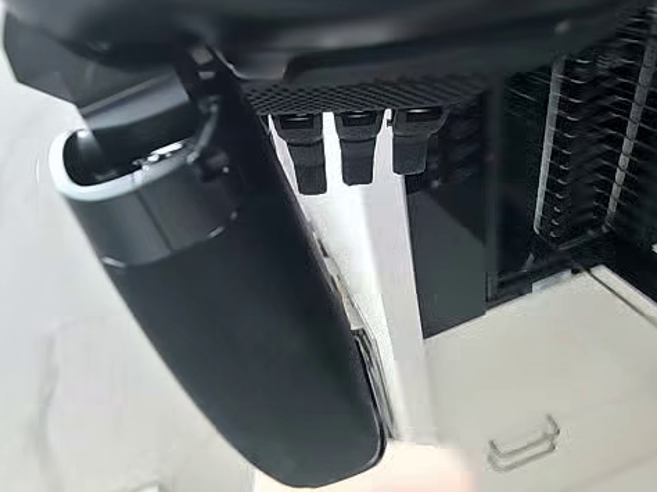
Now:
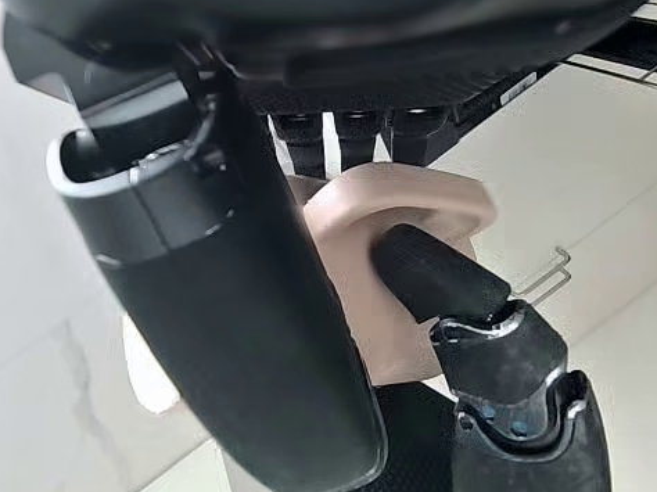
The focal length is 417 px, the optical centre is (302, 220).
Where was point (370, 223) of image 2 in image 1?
moved
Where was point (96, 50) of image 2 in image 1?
on the gripper
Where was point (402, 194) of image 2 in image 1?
moved
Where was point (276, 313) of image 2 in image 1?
on the gripper
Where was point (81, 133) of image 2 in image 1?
on the gripper
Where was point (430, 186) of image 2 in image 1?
moved
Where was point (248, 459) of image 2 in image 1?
on the gripper
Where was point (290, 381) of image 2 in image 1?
on the gripper
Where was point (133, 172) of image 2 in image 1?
moved
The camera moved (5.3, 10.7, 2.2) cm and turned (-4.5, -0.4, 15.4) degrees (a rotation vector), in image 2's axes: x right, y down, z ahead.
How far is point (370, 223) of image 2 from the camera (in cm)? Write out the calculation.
Same point in image 1: it moved, so can't triangulate
Depth by eye: about 10.4 cm
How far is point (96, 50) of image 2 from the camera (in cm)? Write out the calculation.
Same point in image 1: it moves with the camera, so can't triangulate
Depth by eye: about 5.5 cm
